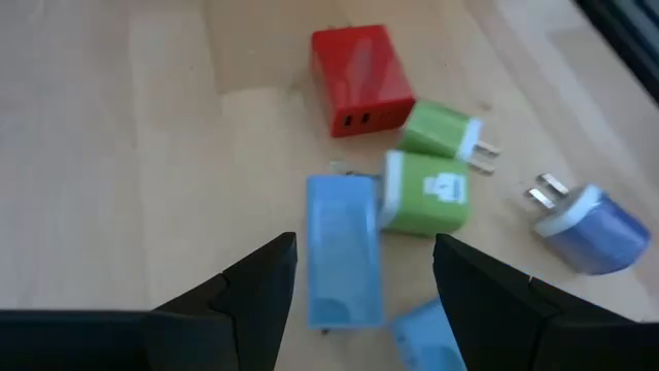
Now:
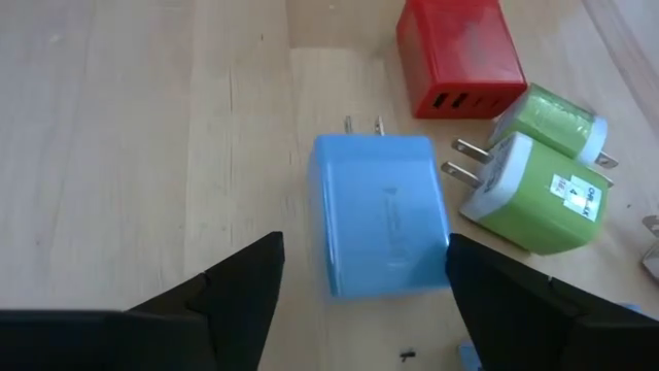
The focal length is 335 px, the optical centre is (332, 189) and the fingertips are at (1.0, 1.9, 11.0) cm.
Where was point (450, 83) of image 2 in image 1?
[350, 108]
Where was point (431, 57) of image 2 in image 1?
[333, 87]
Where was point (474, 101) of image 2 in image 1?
[378, 117]
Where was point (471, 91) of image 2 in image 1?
[370, 110]
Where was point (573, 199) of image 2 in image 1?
[443, 192]
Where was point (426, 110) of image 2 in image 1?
[340, 130]
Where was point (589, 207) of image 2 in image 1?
[457, 194]
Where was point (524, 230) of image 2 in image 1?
[418, 224]
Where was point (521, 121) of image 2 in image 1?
[412, 131]
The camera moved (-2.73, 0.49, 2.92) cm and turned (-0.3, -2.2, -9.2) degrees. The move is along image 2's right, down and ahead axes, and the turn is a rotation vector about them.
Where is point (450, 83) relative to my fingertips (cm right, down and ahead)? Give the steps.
Same point in image 1: (350, 108)
Lens distortion: small
With the camera's turn undone = (350, 108) rotated by (0.3, 2.2, 9.2) degrees = (376, 111)
Shift in x = 376 - 450 = -74 px
Pixels from centre = 376 - 332 = 44 px
Depth = (focal length * move right - pixels from centre * move ahead) / shift = (335 * (-2.73) - 44 * 2.92) / (-74) = (-914.55 - 128.48) / (-74) = -1043.03 / (-74) = 14.1 cm
Right of the camera = (x - centre x) * depth / focal length = (450 - 332) * 14.1 / 335 = 5.0 cm
Down from the camera = (y - centre y) * depth / focal length = (83 - 189) * 14.1 / 335 = -4.5 cm
Offset = (right, down, depth) - fingertips = (5.0, -4.5, 14.1) - (1.0, 1.9, 11.0) = (4.0, -6.4, 3.1) cm
Between the fingers? no
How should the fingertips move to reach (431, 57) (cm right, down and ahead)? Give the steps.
Same point in image 1: (333, 87)
Lens distortion: small
With the camera's turn undone = (333, 87) rotated by (0.3, 2.2, 9.2) degrees = (362, 87)
Shift in x = 362 - 431 = -69 px
Pixels from centre = 362 - 332 = 30 px
Depth = (focal length * move right - pixels from centre * move ahead) / shift = (335 * (-2.73) - 30 * 2.92) / (-69) = (-914.55 - 87.6) / (-69) = -1002.15 / (-69) = 14.5 cm
Right of the camera = (x - centre x) * depth / focal length = (431 - 332) * 14.5 / 335 = 4.3 cm
Down from the camera = (y - centre y) * depth / focal length = (57 - 189) * 14.5 / 335 = -5.7 cm
Offset = (right, down, depth) - fingertips = (4.3, -5.7, 14.5) - (1.0, 1.9, 11.0) = (3.3, -7.6, 3.5) cm
Between the fingers? no
